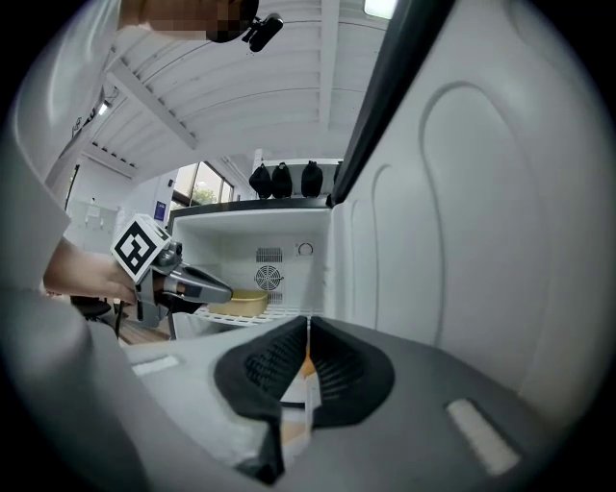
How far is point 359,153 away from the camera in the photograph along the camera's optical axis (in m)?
0.107

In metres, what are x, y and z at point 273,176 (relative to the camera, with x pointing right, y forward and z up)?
(-0.239, 0.947, 0.477)

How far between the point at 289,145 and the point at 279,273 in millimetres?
1988

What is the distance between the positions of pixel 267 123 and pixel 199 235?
2.104 meters

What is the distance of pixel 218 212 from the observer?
0.888 feet

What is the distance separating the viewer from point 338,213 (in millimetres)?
190

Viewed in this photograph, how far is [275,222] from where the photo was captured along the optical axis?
1.096 feet

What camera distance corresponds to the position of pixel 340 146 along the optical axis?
183.4cm

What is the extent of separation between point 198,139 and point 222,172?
8.930 feet

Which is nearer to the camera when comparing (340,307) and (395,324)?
(395,324)

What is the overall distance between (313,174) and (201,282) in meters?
0.929

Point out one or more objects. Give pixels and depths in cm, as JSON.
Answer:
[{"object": "container", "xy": [241, 302], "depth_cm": 32.8}]

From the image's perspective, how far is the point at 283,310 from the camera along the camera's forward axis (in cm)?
40.1

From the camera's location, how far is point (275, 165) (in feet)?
3.329

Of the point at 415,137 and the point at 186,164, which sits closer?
the point at 415,137

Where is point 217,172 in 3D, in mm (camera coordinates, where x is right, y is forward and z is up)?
(-3017, 4076, 2393)

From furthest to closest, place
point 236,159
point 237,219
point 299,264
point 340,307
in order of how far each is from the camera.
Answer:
point 236,159, point 299,264, point 237,219, point 340,307

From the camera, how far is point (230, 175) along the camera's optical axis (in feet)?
13.916
